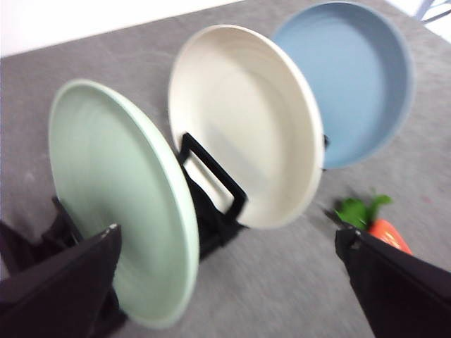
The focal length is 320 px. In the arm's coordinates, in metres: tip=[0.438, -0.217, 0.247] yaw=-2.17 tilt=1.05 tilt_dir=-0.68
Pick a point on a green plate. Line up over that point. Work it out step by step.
Green plate: at (116, 200)
Spot straight below the gripper: below the picture
Error right in the picture ≈ -0.080 m
Error up in the picture ≈ 0.089 m
Picture right, in the arm's axes = (cos(yaw), sin(yaw)) = (cos(-2.17), sin(-2.17)) = (-0.564, -0.826)
Picture up, in the arm's axes = (-sin(yaw), cos(yaw)) = (0.826, -0.564)
Move = error right × picture right + error up × picture up = -0.080 × (-0.564, -0.826) + 0.089 × (0.826, -0.564) = (0.119, 0.016) m
Goal = tip + move = (0.438, -0.217) + (0.119, 0.016) = (0.557, -0.201) m
Length of the move = √(0.119² + 0.016²) = 0.120 m
Already lined up (within 0.02 m)? 0.120 ≥ 0.02, so no
